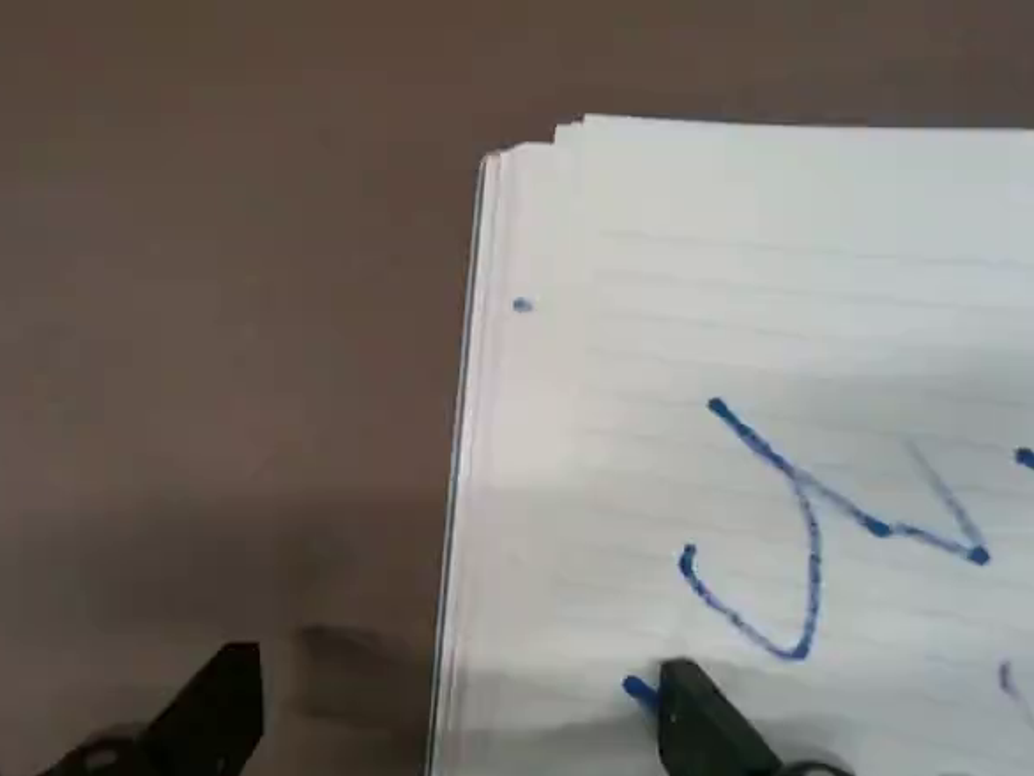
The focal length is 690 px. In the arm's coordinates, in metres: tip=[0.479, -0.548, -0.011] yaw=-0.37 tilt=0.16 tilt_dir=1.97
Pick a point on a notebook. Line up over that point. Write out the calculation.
Notebook: pixel (760, 428)
Going straight down, the gripper lands at: (467, 656)
Offset right in the image ≈ 0.061 m
Offset up in the image ≈ 0.052 m
Image right, in the arm's axes = (cos(yaw), sin(yaw)) = (cos(-0.37), sin(-0.37)) = (0.932, -0.362)
Image up, in the arm's axes = (-sin(yaw), cos(yaw)) = (0.362, 0.932)
Move = offset right × image right + offset up × image up = 0.061 × (0.932, -0.362) + 0.052 × (0.362, 0.932) = (0.076, 0.026) m
Target = tip + move = (0.479, -0.548) + (0.076, 0.026) = (0.555, -0.522) m
Distance to move = √(0.076² + 0.026²) = 0.080 m
Lined up already (within 0.02 m)? 0.080 ≥ 0.02, so no
